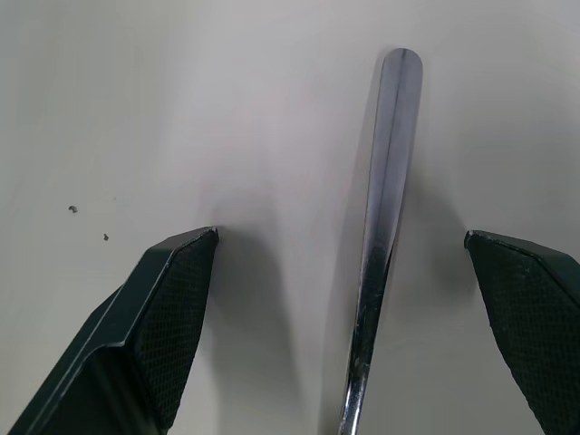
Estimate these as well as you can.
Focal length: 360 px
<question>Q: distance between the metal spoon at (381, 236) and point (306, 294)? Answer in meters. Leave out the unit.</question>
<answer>0.025</answer>
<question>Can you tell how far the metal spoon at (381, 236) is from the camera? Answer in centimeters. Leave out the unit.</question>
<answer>9.5</answer>
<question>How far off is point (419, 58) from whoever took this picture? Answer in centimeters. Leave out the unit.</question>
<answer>9.9</answer>
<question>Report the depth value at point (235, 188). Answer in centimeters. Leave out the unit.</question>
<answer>10.4</answer>
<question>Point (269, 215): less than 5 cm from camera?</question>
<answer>No</answer>
